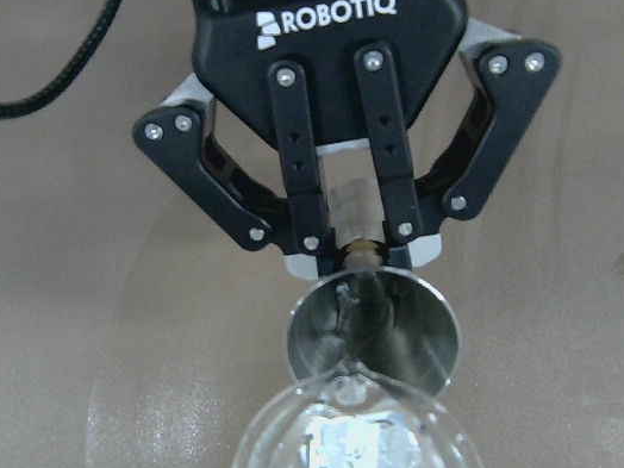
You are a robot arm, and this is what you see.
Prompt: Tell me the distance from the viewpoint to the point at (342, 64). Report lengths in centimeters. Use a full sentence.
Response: The distance between the lens and the point at (342, 64) is 15.3 centimeters.

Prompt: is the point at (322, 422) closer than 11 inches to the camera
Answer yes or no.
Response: Yes

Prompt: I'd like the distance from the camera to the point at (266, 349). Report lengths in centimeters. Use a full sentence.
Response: Measured from the camera, the point at (266, 349) is 33.7 centimeters away.

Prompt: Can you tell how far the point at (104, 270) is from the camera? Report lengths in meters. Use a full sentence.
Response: From the lens, the point at (104, 270) is about 0.347 meters away.

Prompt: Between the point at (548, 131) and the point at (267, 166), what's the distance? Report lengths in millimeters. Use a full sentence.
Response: The segment joining the point at (548, 131) and the point at (267, 166) has a length of 170 millimeters.

